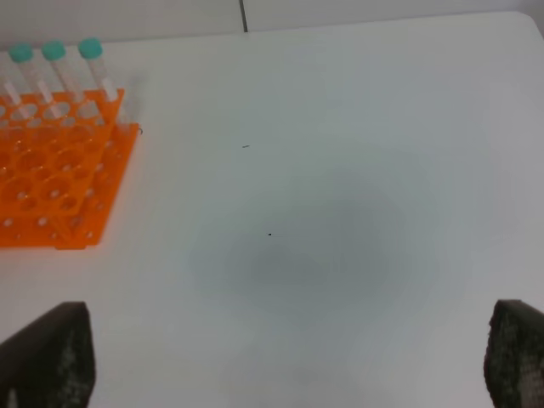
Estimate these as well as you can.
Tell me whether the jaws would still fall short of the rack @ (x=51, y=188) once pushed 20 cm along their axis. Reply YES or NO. YES
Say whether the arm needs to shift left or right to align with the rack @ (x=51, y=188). left
